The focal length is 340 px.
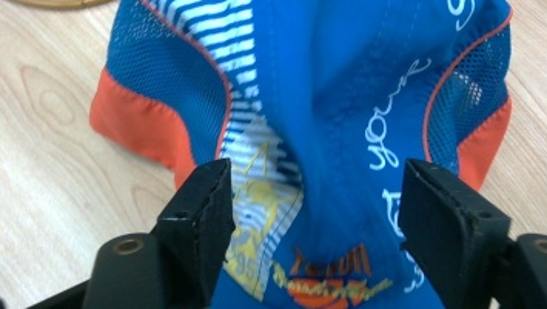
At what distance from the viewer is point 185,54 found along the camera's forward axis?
0.129 metres

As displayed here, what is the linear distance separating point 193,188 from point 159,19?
0.073 metres

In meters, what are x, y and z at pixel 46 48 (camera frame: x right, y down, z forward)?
(-0.133, -0.062, 0.203)

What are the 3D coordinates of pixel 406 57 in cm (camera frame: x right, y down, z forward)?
(4.6, -3.4, 11.5)

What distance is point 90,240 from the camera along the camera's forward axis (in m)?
0.185

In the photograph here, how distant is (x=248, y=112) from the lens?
4.55 inches

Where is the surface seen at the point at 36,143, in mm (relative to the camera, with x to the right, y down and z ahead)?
(-133, -6, 194)

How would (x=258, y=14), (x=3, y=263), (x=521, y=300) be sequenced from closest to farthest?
(x=521, y=300), (x=258, y=14), (x=3, y=263)

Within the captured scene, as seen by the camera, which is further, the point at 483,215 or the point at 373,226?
the point at 373,226

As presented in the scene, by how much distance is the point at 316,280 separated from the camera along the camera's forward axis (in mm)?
114

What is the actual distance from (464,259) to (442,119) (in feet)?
0.268

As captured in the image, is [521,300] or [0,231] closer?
[521,300]

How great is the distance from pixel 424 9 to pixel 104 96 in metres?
0.137

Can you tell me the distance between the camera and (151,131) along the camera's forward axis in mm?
168

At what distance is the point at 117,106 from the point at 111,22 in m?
0.078

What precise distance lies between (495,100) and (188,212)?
14.3 cm

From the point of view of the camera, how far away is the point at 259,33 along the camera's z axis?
4.00 inches

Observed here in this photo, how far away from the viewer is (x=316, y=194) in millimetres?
108

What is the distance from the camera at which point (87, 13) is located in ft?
0.677

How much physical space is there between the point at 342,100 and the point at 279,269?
6.5 cm

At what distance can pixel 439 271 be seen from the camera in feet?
0.252

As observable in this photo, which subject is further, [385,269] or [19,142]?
[19,142]

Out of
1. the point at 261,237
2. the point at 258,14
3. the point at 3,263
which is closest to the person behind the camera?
the point at 258,14
